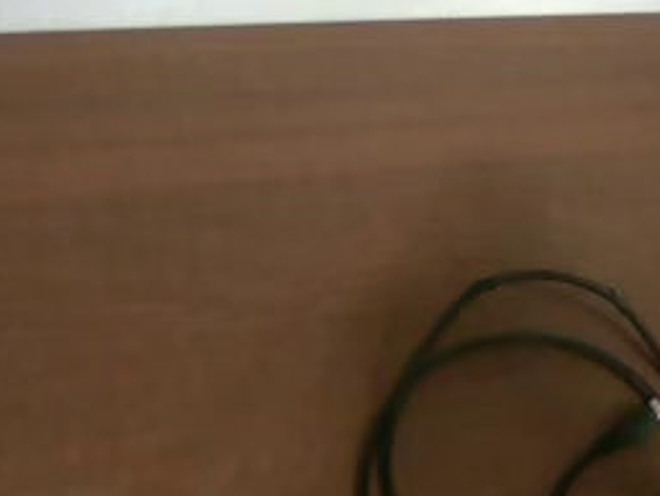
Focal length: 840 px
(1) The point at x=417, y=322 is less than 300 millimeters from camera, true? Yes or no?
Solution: No.
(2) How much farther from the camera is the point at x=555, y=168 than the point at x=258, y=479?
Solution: 155 millimeters, approximately.
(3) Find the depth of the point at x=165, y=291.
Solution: 477 millimeters or so.
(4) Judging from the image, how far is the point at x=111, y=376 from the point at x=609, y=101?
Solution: Best guess: 416 millimeters.
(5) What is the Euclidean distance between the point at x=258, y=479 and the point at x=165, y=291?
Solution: I'd say 120 millimeters.
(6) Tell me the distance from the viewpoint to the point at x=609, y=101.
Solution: About 626 millimeters from the camera.
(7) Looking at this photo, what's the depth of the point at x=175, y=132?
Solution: It's about 549 millimeters away.
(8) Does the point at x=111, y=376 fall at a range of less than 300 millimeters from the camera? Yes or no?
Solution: No.
